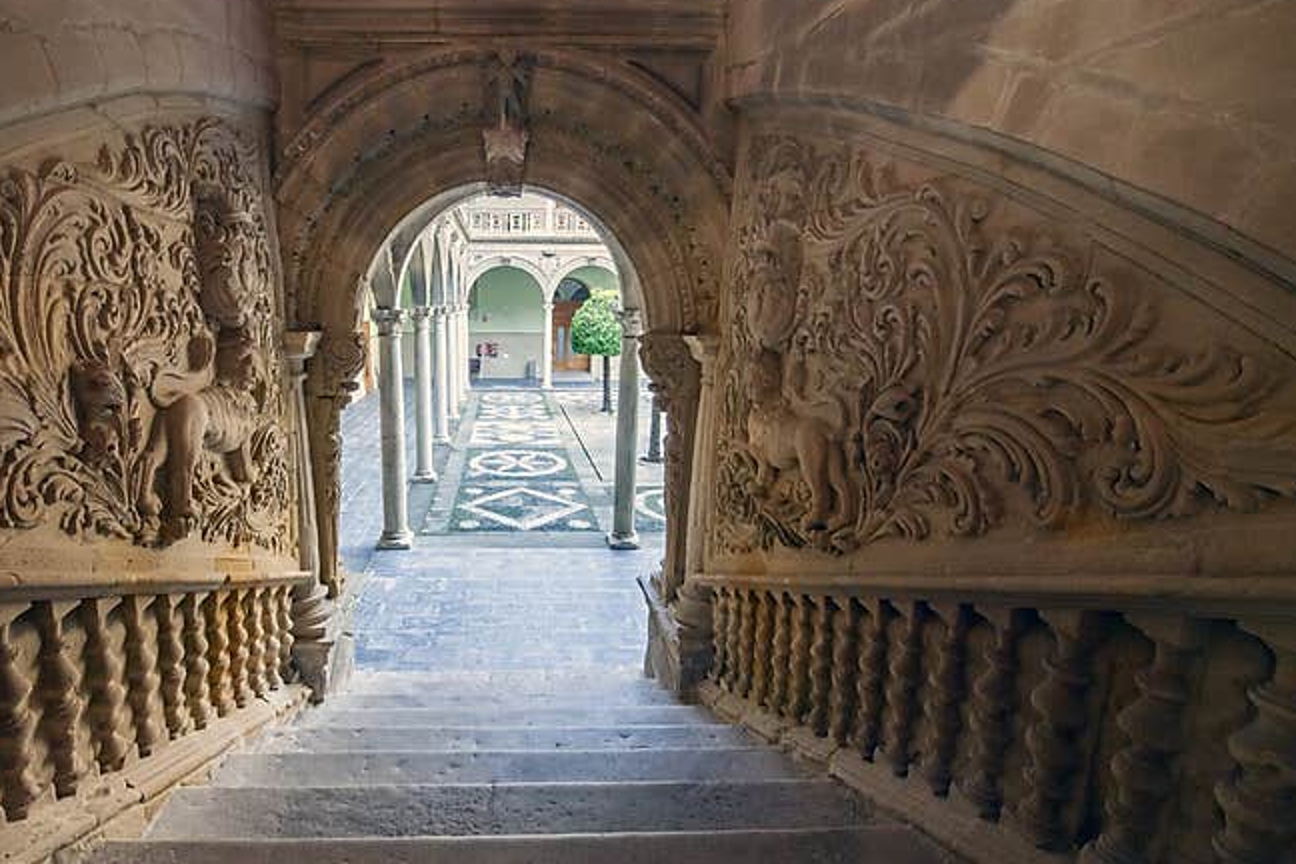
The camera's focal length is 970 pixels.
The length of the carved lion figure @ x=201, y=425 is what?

0.90 m.

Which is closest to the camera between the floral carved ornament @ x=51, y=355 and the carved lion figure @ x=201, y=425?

The floral carved ornament.

